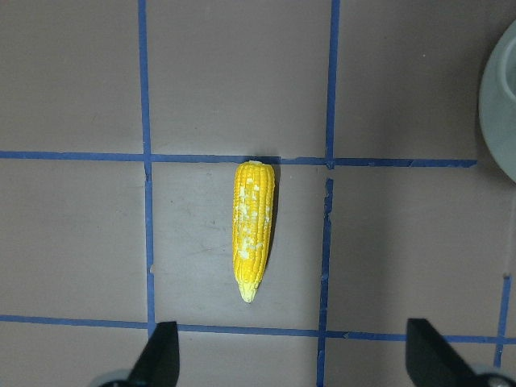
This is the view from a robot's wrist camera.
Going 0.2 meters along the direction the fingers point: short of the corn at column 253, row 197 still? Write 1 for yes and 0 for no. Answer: 1
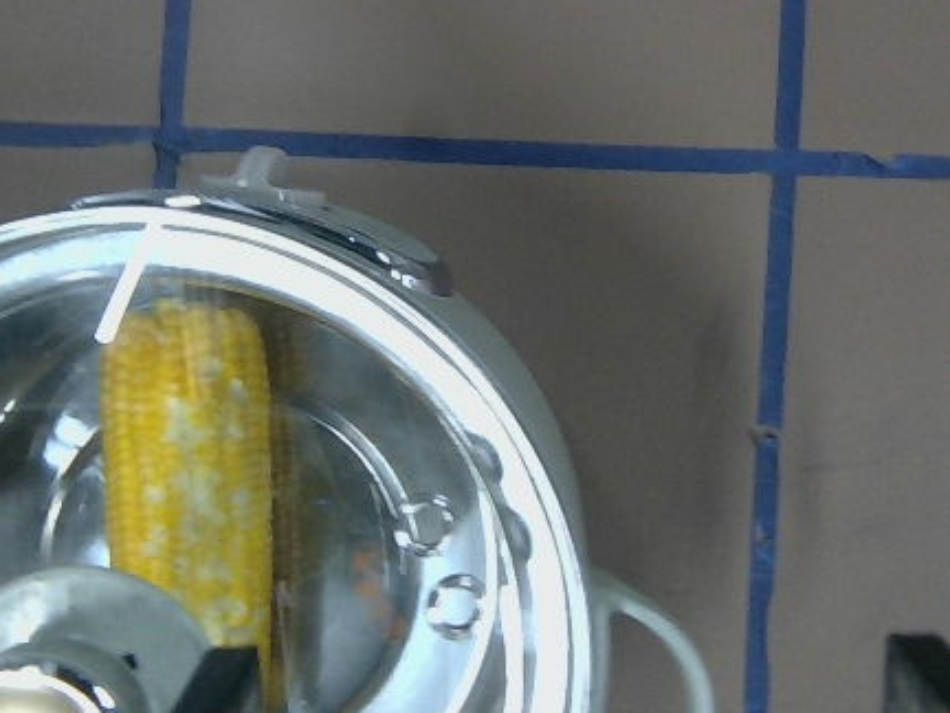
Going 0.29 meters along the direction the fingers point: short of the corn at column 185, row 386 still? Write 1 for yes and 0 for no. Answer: 0
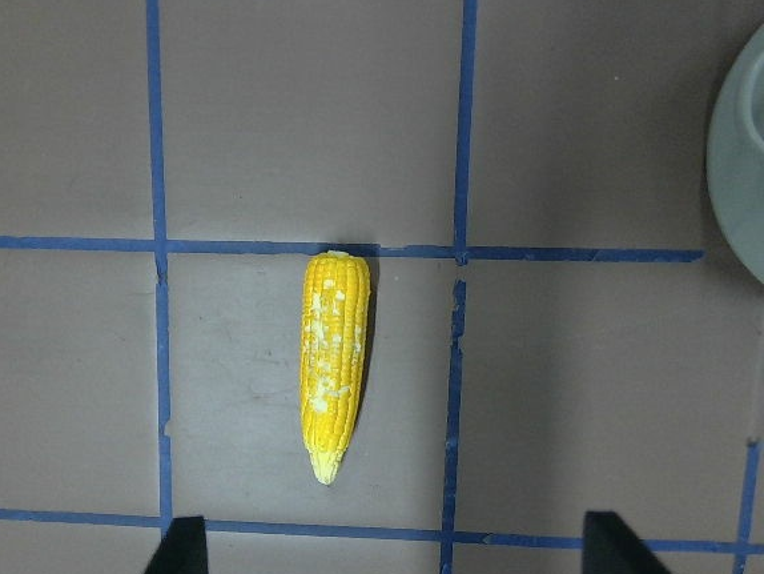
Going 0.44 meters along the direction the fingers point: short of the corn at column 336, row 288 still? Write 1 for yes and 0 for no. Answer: 0
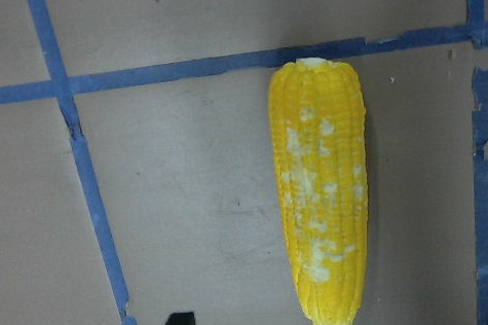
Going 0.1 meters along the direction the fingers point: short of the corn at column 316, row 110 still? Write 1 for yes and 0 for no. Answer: 0
